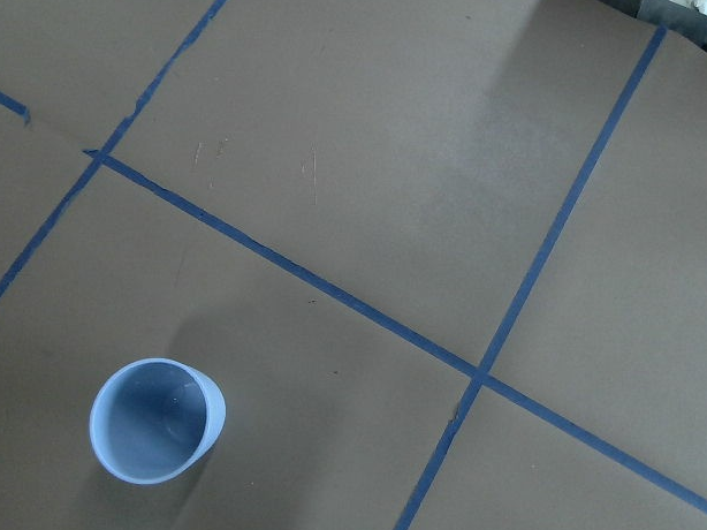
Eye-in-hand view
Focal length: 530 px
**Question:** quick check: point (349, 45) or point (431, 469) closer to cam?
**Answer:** Point (431, 469)

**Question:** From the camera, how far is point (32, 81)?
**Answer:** ~0.511 m

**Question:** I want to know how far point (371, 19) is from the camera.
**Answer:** ~0.533 m

